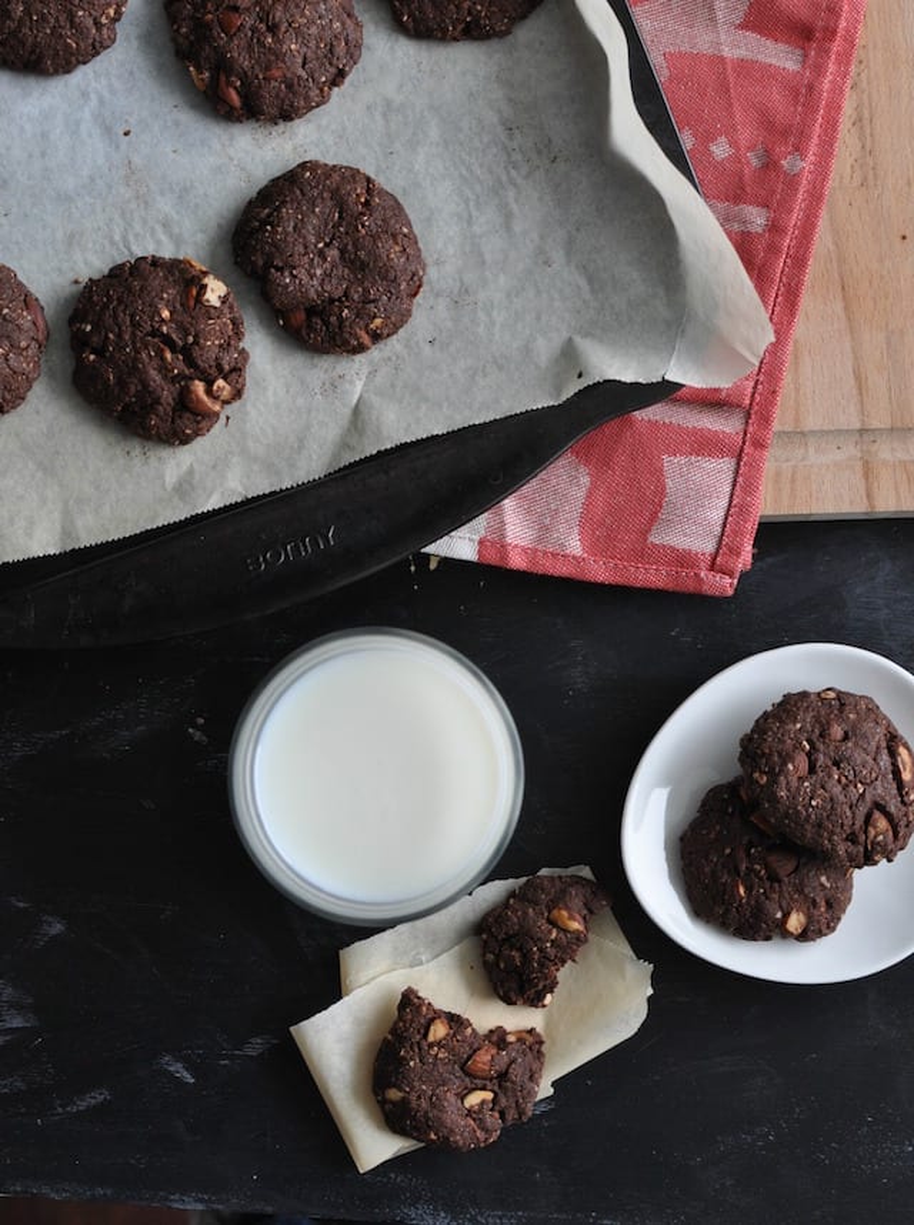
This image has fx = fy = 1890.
<question>Not the length, the width: how wide is the glass of milk located at (374, 777), in centimeters? Tell me briefly.</question>
<answer>Around 9.3cm across.</answer>
<question>Could a parallel gripper set to 12cm close around the chocolate cookie located at (332, 256)? True or false?</question>
<answer>True</answer>
<question>How far away from the viewer does the glass of milk located at (374, 777) sit, in centimeters? Tell me briefly.</question>
<answer>Approximately 60.1cm.</answer>
